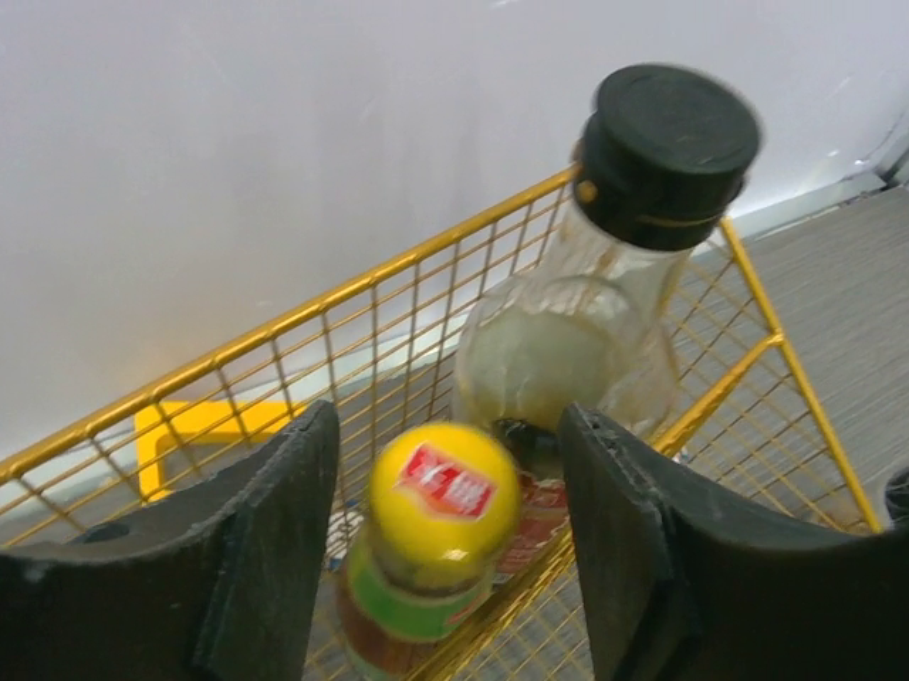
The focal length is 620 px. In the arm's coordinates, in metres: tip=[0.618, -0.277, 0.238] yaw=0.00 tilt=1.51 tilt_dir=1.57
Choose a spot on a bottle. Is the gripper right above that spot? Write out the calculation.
Bottle: pixel (565, 344)
Where the gripper would land: (410, 619)
Error right in the picture: about 0.025 m
Error up in the picture: about 0.015 m
Picture right, in the arm's axes = (cos(yaw), sin(yaw)) = (cos(0.00), sin(0.00)) = (1.000, 0.000)
Picture up, in the arm's axes = (-sin(yaw), cos(yaw)) = (0.000, 1.000)
Move = error right * picture right + error up * picture up = 0.025 * (1.000, 0.000) + 0.015 * (0.000, 1.000) = (0.025, 0.015) m
Target = tip + move = (0.618, -0.277) + (0.025, 0.015) = (0.643, -0.262) m
Distance to move = sqrt(0.025^2 + 0.015^2) = 0.029 m
Lined up (within 0.02 m)? 0.029 >= 0.02, so no
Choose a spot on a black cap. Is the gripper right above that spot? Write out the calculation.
Black cap: pixel (669, 142)
Where the gripper would land: (410, 619)
Error right in the picture: about 0.027 m
Error up in the picture: about 0.014 m
Picture right, in the arm's axes = (cos(yaw), sin(yaw)) = (cos(0.00), sin(0.00)) = (1.000, 0.000)
Picture up, in the arm's axes = (-sin(yaw), cos(yaw)) = (0.000, 1.000)
Move = error right * picture right + error up * picture up = 0.027 * (1.000, 0.000) + 0.014 * (0.000, 1.000) = (0.027, 0.014) m
Target = tip + move = (0.618, -0.277) + (0.027, 0.014) = (0.645, -0.263) m
Distance to move = sqrt(0.027^2 + 0.014^2) = 0.030 m
Lined up (within 0.02 m)? 0.030 >= 0.02, so no
